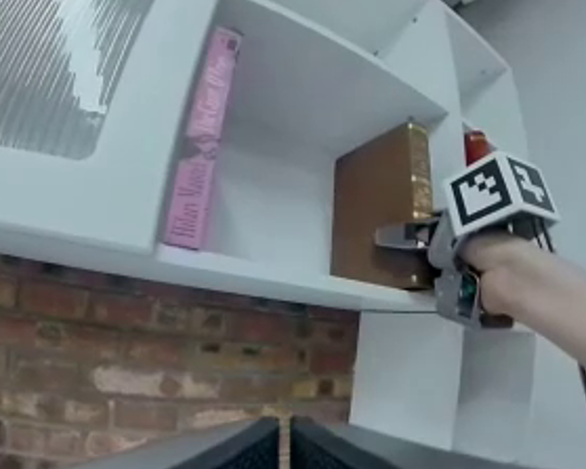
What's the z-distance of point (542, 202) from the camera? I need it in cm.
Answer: 25.0 centimetres
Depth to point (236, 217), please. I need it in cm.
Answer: 53.3 centimetres
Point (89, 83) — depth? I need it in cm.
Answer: 22.4 centimetres
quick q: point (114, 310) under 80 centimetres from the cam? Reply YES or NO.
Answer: YES
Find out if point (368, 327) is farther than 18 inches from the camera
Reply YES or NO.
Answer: YES
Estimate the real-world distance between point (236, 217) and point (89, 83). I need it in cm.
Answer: 33.2 centimetres
